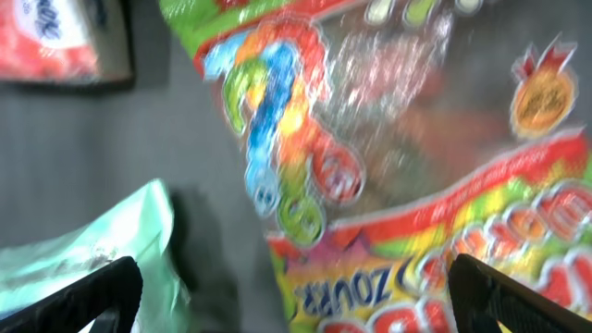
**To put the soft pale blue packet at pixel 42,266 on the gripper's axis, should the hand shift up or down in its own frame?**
down

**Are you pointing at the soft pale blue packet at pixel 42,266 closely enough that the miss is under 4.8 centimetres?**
no

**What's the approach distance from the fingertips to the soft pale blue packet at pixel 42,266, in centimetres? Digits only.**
2.5

